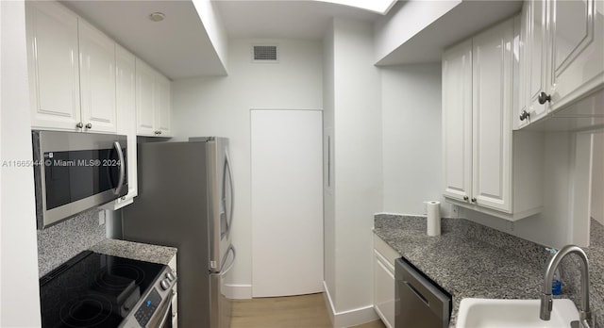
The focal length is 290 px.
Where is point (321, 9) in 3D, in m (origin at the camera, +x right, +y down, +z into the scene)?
(0.16, -1.24, 2.32)

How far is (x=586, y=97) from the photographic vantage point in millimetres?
764

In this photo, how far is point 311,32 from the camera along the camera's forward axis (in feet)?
9.11

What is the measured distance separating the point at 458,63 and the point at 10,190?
2.27m

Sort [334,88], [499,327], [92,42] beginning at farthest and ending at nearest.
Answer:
[334,88] → [92,42] → [499,327]

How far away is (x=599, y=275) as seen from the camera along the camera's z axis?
1.23m

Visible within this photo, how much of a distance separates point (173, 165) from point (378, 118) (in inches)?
68.4

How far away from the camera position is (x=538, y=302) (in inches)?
49.9

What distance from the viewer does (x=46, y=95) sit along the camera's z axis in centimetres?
121

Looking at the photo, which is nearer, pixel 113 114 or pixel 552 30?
pixel 552 30

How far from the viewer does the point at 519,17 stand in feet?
5.05

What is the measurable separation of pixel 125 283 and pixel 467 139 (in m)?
2.20

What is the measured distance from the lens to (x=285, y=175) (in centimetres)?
301

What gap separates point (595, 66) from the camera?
669 mm

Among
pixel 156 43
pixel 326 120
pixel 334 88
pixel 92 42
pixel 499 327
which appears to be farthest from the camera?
pixel 326 120

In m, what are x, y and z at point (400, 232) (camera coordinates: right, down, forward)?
(0.84, 0.58, 2.45)

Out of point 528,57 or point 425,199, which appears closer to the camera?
point 528,57

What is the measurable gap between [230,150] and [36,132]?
194 centimetres

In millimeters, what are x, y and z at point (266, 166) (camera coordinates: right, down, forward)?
(-369, 25, 3000)

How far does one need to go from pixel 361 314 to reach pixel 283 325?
2.31 ft

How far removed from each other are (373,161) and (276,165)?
3.29 feet

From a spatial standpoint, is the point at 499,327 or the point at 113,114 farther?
the point at 113,114

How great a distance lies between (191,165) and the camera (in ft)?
6.91
